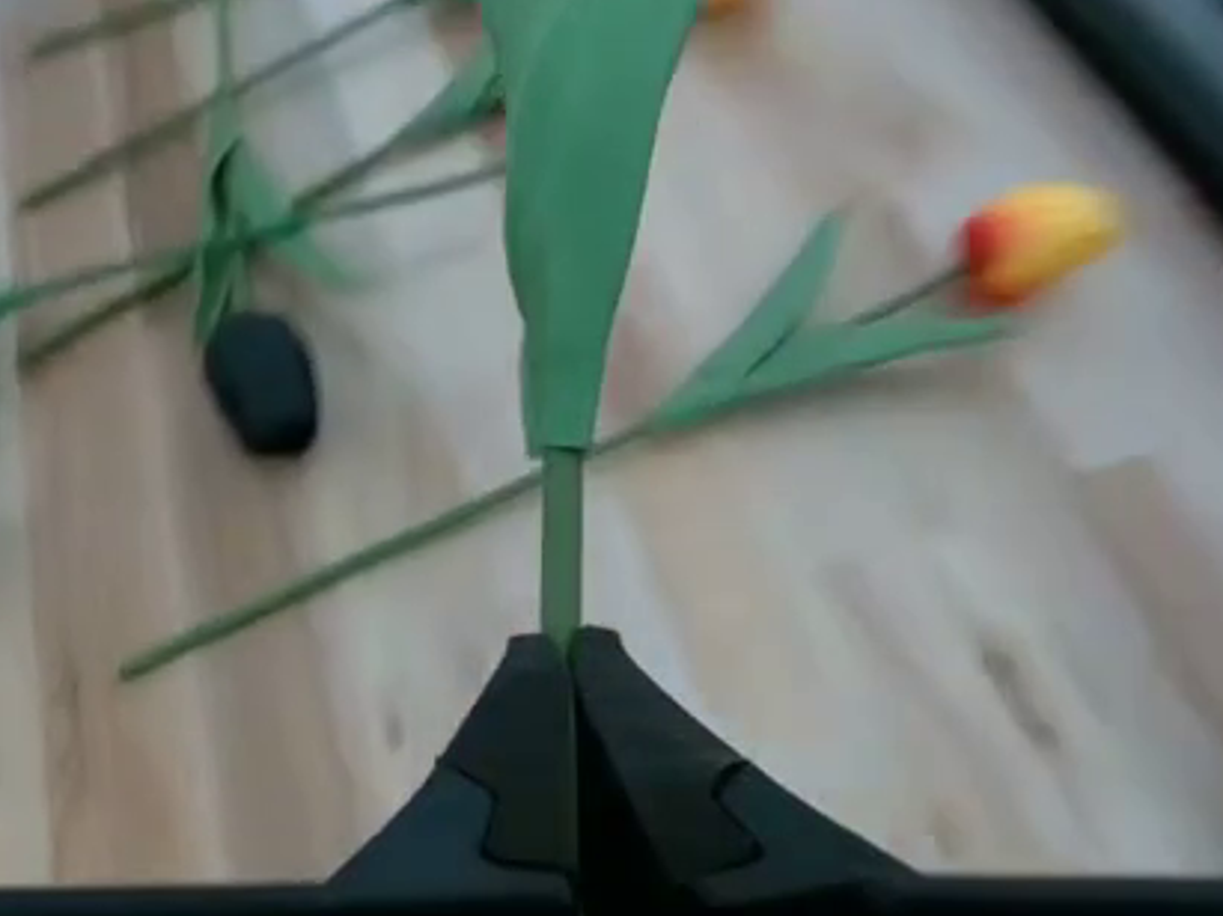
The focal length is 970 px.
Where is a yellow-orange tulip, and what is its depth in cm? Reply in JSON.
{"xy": [1048, 227], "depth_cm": 28.9}
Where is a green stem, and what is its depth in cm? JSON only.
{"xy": [132, 147], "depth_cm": 37.0}
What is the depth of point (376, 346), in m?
0.319
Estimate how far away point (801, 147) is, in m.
0.350
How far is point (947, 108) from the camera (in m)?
0.354
